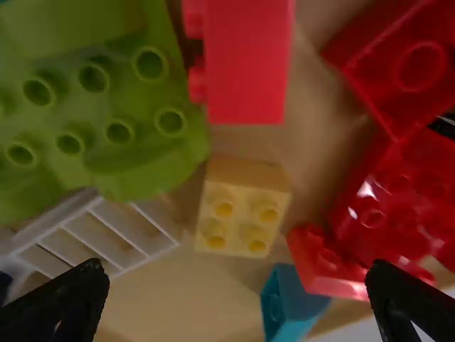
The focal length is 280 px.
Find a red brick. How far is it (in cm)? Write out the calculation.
Pixel: (246, 64)
Edges: (196, 62), (288, 62)
Size in pixels = 288 - 196 = 92 px
True size ~ 2.4 cm
Distance from the camera = focal length * true size / size in pixels = 280 * 2.4 / 92 = 7.3 cm
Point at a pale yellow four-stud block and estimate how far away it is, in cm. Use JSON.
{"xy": [243, 206], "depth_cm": 10.4}
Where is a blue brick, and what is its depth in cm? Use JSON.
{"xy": [287, 311], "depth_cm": 13.3}
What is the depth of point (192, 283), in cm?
16.1
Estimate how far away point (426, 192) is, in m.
0.102
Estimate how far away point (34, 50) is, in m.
0.067
